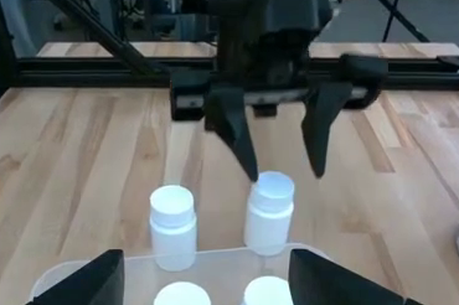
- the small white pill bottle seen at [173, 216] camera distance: 13 inches
